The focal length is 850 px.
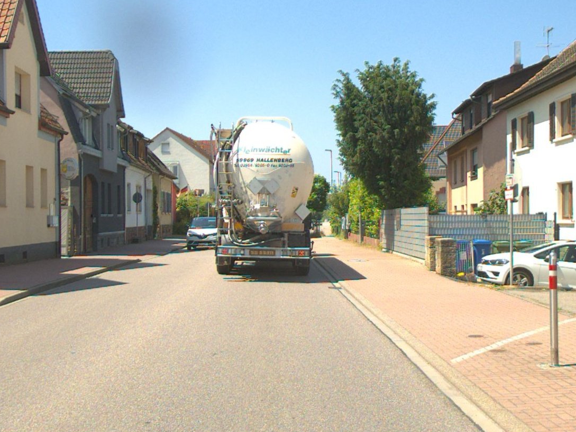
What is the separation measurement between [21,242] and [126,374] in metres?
20.8

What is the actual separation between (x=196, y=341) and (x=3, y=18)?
62.8ft

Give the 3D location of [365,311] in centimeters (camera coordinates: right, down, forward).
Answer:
(131, 153, 1438)

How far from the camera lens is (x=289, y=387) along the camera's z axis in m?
7.69

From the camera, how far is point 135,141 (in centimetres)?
5418

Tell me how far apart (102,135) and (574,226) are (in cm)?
2296

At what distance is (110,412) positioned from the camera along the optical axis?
6.71 m

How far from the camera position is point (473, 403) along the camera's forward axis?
7080 mm

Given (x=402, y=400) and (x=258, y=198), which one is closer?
(x=402, y=400)

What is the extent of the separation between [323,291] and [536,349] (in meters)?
9.07

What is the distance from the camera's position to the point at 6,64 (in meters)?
26.3

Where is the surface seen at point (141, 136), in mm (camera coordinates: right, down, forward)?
(-9381, -4896, 54867)

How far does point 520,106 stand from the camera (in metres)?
34.4

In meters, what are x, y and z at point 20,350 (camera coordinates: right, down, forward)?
(-3.19, 1.53, 10.23)

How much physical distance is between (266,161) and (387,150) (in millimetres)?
13689

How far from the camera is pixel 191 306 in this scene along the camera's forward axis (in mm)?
14688

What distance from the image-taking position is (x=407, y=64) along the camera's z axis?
33.6 metres

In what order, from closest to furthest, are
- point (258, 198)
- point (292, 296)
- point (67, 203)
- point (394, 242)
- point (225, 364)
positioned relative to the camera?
point (225, 364) → point (292, 296) → point (258, 198) → point (394, 242) → point (67, 203)

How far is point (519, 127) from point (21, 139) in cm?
1942

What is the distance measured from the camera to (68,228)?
3653 centimetres

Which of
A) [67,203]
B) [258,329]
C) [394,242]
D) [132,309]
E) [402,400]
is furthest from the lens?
[67,203]

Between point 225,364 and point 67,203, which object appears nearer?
point 225,364

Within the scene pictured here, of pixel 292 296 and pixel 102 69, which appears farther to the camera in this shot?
pixel 102 69
